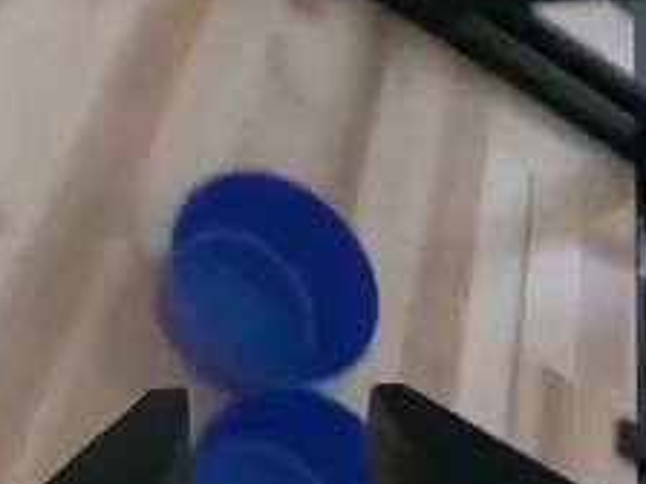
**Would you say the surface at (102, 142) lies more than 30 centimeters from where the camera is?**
Yes

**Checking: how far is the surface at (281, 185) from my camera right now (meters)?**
0.508 meters

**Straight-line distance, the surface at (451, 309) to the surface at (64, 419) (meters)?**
0.271 meters

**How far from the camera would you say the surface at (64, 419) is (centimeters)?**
42.3 centimeters

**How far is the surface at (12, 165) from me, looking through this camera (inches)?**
18.6 inches

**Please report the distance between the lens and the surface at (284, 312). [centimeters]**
52.1 centimeters

